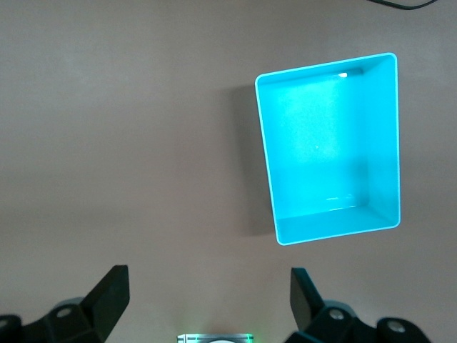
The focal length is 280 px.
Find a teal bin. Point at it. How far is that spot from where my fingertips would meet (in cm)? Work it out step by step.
Where the fingertips would meet: pixel (211, 273), depth: about 16.4 cm
Teal bin: pixel (329, 114), depth: about 57.7 cm
Ahead = object depth - fingertip depth = 57.7 - 16.4 = 41.3 cm
Right of the fingertips: about 21.9 cm
Down from the fingertips: about -18.1 cm
Total distance = sqrt(ahead^2 + right^2 + down^2) = sqrt(41.3^2 + 21.9^2 + (-18.1)^2) = 50.1 cm
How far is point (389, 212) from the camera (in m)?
0.534
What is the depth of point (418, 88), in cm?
57.0
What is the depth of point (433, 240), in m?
0.646
